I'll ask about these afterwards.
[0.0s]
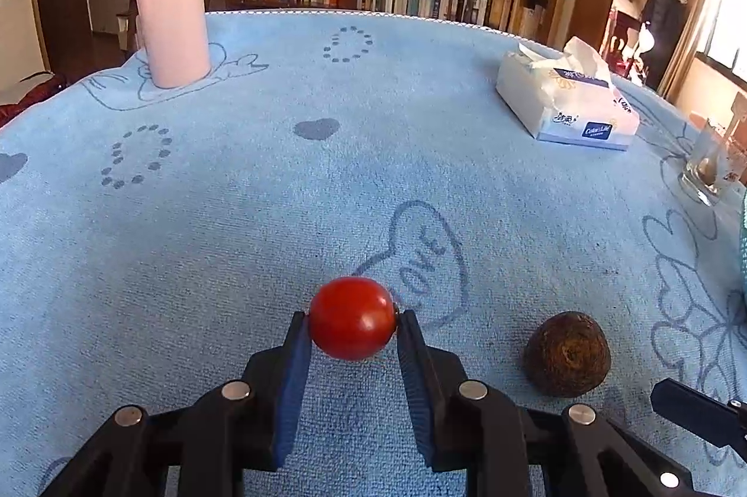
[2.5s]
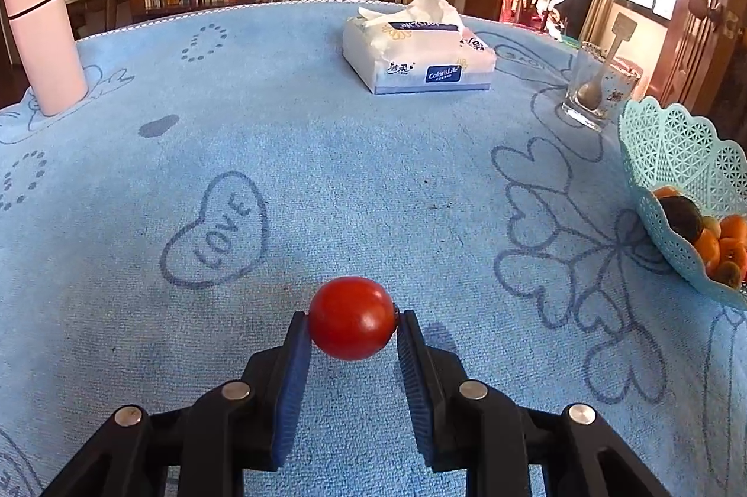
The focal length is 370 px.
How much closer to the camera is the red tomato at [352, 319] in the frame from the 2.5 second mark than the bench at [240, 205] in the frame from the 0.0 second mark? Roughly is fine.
0.08 m.
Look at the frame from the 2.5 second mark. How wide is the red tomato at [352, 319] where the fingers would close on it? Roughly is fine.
Around 0.03 m.
